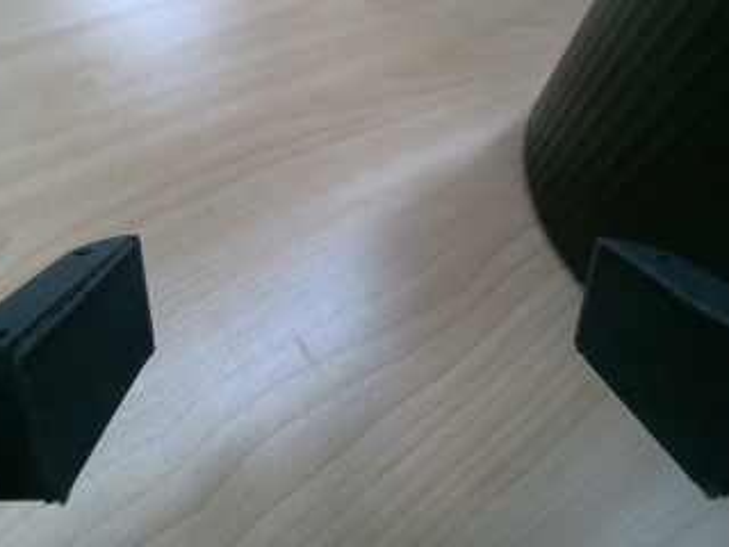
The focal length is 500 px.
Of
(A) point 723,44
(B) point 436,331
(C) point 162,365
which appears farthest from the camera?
(B) point 436,331

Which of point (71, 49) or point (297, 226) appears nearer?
point (297, 226)

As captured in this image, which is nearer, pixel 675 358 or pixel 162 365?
pixel 675 358

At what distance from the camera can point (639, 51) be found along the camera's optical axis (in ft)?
0.541

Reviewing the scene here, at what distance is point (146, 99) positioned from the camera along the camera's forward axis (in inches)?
8.87

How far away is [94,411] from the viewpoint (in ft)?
0.256

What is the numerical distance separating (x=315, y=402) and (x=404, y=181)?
0.108 metres

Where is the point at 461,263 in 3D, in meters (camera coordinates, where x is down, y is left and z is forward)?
(-0.004, -0.041, 0.216)

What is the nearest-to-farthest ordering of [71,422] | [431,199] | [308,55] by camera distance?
[71,422], [431,199], [308,55]

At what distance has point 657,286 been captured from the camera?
0.269 feet

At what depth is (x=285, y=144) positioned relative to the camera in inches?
8.94

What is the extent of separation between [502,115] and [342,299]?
0.440ft

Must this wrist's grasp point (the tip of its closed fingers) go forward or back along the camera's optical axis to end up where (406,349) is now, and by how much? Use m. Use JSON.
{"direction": "forward", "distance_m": 0.087}

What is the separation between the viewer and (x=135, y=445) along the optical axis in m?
0.164

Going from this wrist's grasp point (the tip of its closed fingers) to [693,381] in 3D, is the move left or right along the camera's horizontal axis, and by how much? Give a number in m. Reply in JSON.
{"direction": "right", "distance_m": 0.050}

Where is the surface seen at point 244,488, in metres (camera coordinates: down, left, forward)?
(0.073, 0.041, 0.164)

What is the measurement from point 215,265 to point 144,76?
4.25 inches

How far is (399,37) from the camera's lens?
270mm

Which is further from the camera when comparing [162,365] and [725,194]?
[162,365]

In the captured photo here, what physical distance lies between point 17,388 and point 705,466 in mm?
96

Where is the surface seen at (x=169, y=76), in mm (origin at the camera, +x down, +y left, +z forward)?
(-95, 94, 233)

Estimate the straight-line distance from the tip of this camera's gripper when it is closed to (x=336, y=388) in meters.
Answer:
0.090

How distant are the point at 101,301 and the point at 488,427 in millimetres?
150

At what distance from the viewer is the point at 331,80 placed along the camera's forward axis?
249 mm

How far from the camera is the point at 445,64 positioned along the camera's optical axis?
0.266m

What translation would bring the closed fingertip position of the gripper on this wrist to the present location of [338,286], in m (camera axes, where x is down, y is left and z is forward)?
(0.010, 0.010, 0.094)

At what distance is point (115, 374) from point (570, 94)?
19.9 cm
